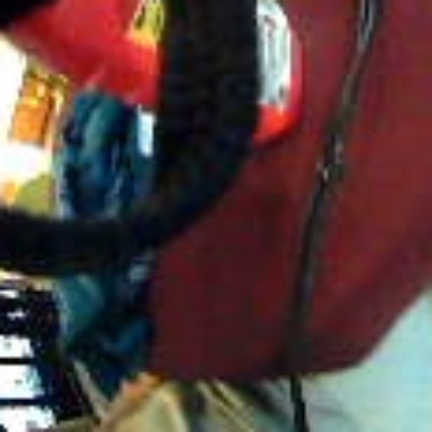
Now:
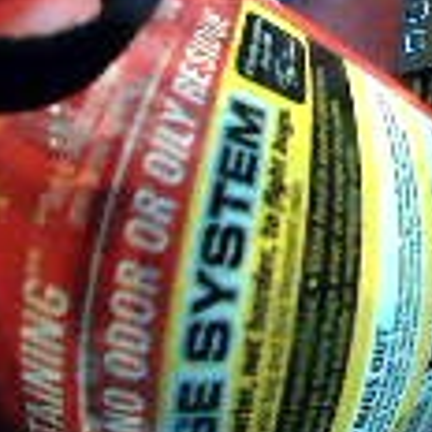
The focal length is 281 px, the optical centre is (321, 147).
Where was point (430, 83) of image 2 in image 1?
out of view
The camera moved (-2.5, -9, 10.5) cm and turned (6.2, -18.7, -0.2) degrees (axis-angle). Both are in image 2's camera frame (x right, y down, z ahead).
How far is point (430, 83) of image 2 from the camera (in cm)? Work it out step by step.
Match in image 1: out of view, so can't triangulate
Depth ≈ 12.7 cm
